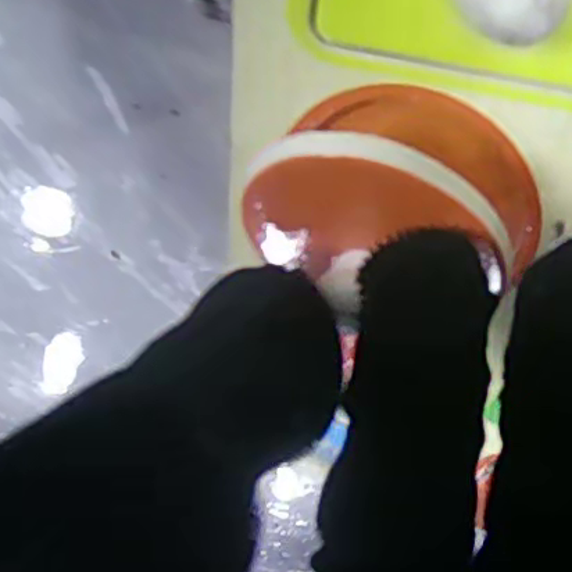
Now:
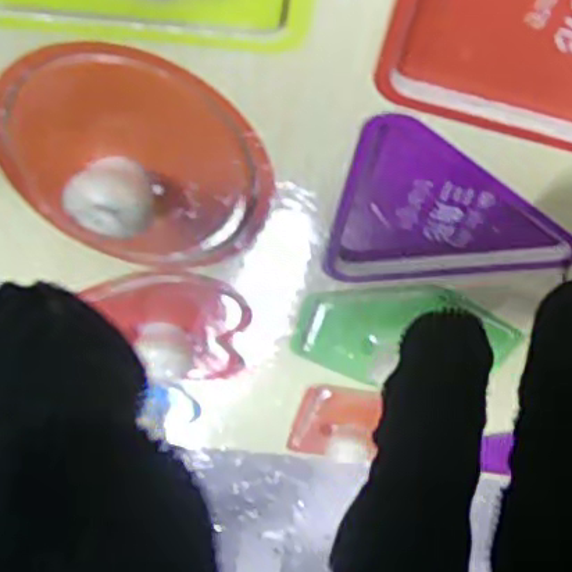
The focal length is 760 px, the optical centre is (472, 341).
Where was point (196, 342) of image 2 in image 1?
hidden
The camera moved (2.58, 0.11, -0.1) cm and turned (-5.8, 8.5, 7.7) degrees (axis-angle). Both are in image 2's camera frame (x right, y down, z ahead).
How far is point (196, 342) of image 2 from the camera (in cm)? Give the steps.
In image 1: hidden, so can't triangulate
Depth ≈ 18.5 cm
